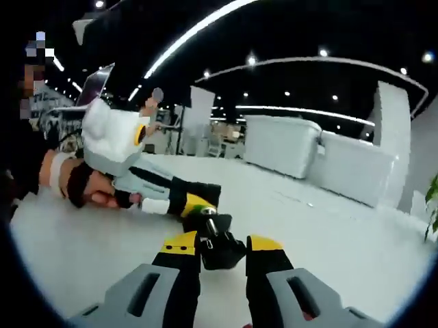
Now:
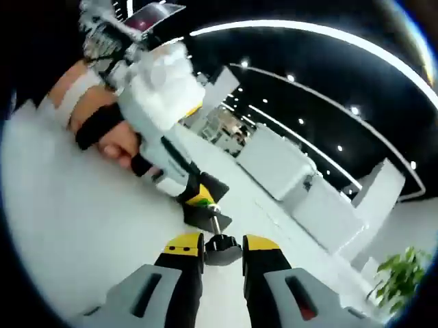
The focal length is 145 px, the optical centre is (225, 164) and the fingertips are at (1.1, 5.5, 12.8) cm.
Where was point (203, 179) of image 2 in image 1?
[187, 187]
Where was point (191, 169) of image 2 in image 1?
[172, 183]
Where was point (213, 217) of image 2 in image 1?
[208, 220]
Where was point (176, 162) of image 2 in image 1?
[153, 183]
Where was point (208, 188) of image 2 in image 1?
[197, 194]
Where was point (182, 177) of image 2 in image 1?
[162, 193]
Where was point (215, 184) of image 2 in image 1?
[203, 187]
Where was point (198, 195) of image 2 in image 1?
[186, 204]
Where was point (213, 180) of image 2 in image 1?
[198, 185]
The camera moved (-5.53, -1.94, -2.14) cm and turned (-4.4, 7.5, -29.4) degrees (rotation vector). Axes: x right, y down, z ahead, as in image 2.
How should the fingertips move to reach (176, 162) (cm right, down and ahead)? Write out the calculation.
Same point in image 1: (153, 183)
Lens distortion: too large to triangulate
Estimated depth ≈ 16.5 cm
Right of the camera = (x − centre x) × depth / focal length = (176 − 225) × 16.5 / 145 = -5.6 cm
Down from the camera = (y − centre y) × depth / focal length = (162 − 164) × 16.5 / 145 = -0.2 cm
From the fingertips = (right, down, depth) − fingertips = (-5.6, -0.2, 16.5) − (1.1, 5.5, 12.8) = (-6.7, -5.7, 3.7) cm
Between the fingers? no
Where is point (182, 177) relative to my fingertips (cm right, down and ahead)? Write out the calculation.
Same point in image 1: (162, 193)
Lens distortion: too large to triangulate
Estimated depth ≈ 15.8 cm
Right of the camera = (x − centre x) × depth / focal length = (182 − 225) × 15.8 / 145 = -4.7 cm
Down from the camera = (y − centre y) × depth / focal length = (177 − 164) × 15.8 / 145 = 1.4 cm
From the fingertips = (right, down, depth) − fingertips = (-4.7, 1.4, 15.8) − (1.1, 5.5, 12.8) = (-5.8, -4.1, 3.0) cm
Between the fingers? no
